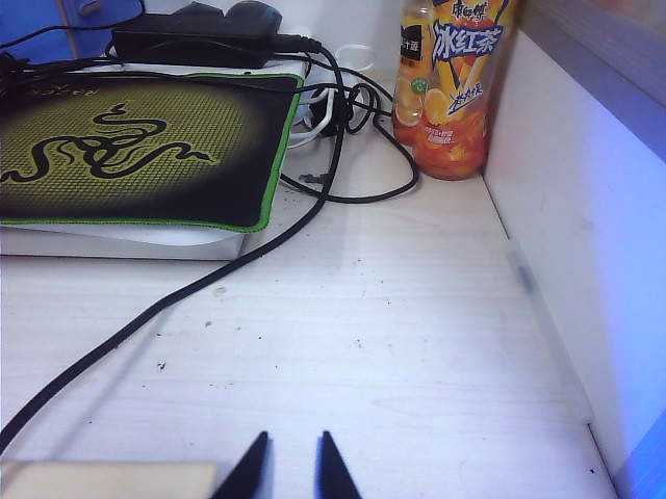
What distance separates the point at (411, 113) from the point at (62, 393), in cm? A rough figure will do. 36 centimeters
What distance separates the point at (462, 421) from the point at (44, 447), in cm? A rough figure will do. 21 centimeters
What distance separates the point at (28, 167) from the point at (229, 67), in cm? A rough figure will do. 24 centimeters
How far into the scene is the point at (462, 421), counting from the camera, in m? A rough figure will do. 0.24 meters
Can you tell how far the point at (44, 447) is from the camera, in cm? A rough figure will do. 23 centimeters
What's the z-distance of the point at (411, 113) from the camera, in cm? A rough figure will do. 46 centimeters
